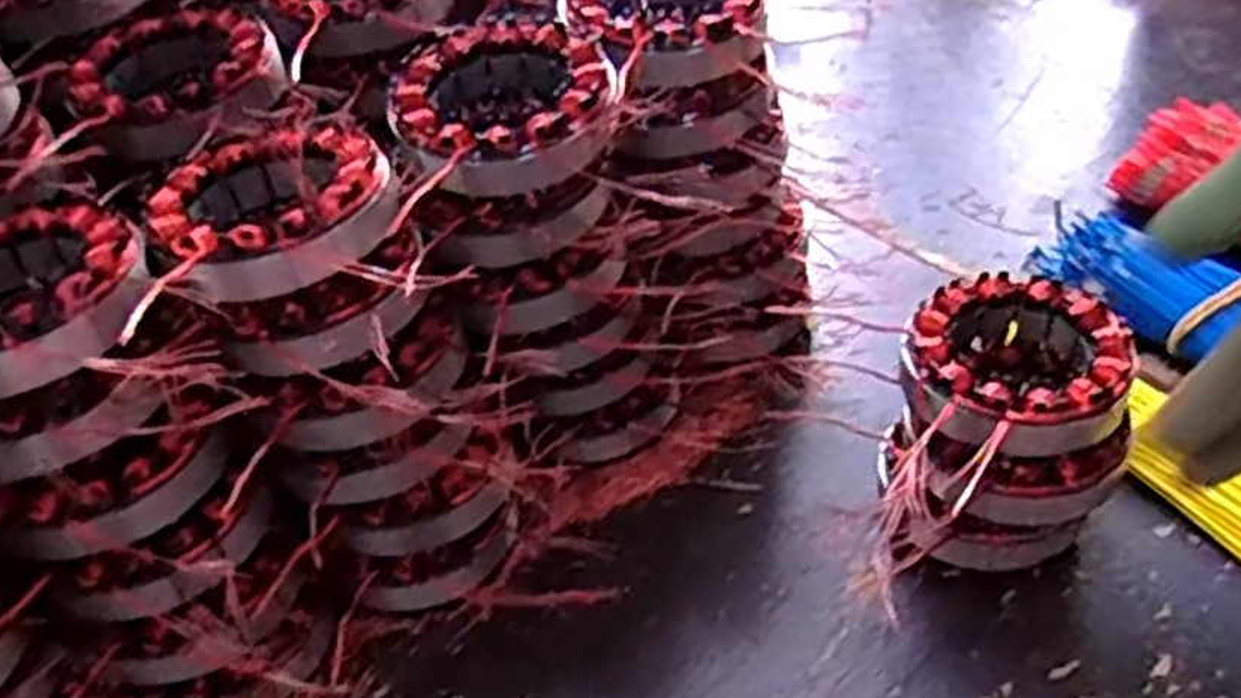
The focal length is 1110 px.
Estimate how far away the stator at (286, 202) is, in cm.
40.2
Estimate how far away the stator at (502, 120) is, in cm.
43.7
